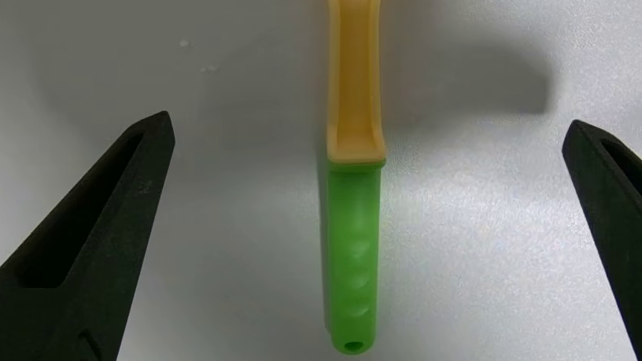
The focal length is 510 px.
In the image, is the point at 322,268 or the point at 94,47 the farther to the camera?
the point at 322,268

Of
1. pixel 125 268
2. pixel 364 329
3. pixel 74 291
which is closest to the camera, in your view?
pixel 74 291

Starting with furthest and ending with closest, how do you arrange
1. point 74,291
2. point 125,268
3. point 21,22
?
point 21,22, point 125,268, point 74,291

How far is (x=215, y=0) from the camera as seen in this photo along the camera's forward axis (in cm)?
12.5

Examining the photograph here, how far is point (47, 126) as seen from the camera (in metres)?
0.138

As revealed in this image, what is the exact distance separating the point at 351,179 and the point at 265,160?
0.087 ft

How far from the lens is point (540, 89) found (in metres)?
0.137

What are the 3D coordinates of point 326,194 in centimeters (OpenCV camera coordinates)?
(0.2, 0.4, 15.1)

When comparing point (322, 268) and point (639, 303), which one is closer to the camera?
point (639, 303)

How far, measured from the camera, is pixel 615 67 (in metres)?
0.135

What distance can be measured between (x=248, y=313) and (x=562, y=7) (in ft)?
0.424

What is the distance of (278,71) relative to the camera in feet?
0.437

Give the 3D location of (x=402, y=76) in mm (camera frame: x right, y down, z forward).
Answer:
(22, -28, 135)

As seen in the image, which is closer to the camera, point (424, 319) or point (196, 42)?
point (196, 42)

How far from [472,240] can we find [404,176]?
3.2cm

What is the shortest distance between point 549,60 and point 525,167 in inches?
1.23

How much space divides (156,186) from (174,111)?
0.028 m

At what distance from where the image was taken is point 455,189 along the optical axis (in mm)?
151

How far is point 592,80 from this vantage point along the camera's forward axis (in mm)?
137

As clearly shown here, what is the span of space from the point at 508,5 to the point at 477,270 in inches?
3.23

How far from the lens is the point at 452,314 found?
0.566 feet

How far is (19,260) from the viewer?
82mm

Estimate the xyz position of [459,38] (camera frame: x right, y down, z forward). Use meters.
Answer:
(0.036, -0.037, 0.131)
